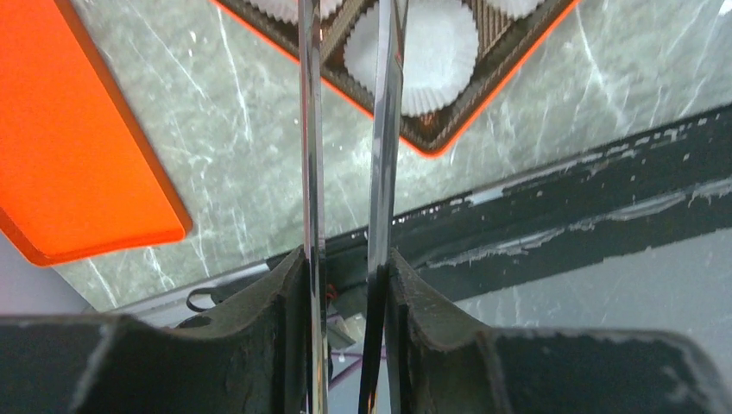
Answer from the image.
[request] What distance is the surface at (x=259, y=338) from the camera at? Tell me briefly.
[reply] Close to 6.4 cm.
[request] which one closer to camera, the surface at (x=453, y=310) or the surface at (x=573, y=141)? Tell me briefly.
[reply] Pretty sure it's the surface at (x=453, y=310).
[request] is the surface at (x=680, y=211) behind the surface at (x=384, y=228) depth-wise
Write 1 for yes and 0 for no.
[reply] 1
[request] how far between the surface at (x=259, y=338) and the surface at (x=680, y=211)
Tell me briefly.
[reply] ~40.3 cm
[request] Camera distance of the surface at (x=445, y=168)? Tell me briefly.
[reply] Roughly 33.3 cm.
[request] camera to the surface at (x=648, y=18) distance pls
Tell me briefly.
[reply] Its depth is about 26.4 cm.
